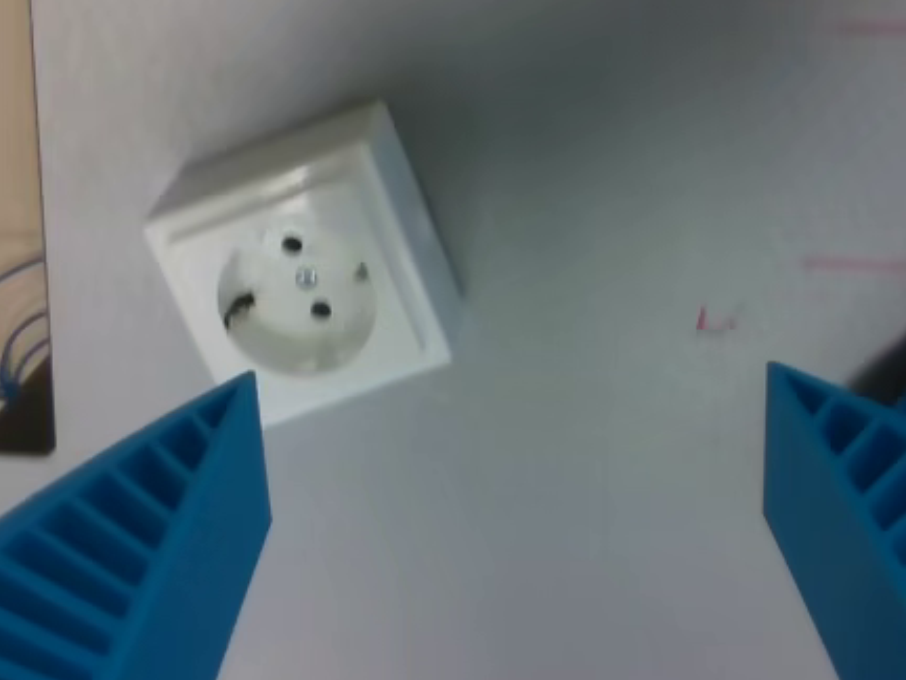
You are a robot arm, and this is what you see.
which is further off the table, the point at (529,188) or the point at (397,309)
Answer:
point at (397,309)
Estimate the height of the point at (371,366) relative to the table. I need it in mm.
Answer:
48
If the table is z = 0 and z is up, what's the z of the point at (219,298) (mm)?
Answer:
45
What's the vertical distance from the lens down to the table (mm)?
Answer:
347
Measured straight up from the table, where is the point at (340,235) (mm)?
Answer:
46
